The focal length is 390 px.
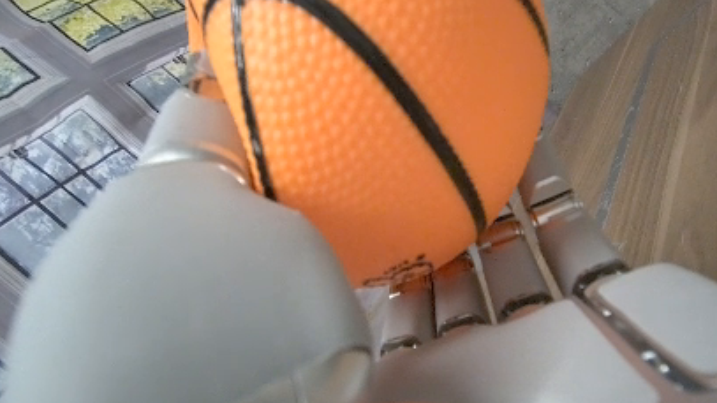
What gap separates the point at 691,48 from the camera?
1.427ft

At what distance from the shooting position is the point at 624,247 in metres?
0.31

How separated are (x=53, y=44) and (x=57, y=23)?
0.04 meters

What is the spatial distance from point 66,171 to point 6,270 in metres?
0.12

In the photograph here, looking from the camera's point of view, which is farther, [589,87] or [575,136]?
[589,87]

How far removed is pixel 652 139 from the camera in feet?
1.24

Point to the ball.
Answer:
(362,73)

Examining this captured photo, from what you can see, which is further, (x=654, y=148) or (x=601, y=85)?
(x=601, y=85)

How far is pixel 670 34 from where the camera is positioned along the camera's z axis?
0.53 m

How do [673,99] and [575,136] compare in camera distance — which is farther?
[575,136]

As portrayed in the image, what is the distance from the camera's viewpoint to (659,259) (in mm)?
259

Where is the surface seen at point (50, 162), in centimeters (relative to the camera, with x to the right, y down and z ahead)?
(-35.6, -3.9, 51.2)

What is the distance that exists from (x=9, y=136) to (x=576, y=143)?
74.9 cm

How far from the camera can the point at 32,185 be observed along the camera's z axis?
49.5cm

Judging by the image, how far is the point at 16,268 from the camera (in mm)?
452

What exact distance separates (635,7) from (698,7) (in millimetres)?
244

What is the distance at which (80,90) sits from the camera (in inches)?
22.24

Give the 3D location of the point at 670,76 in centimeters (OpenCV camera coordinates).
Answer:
(37.4, -13.8, 43.8)
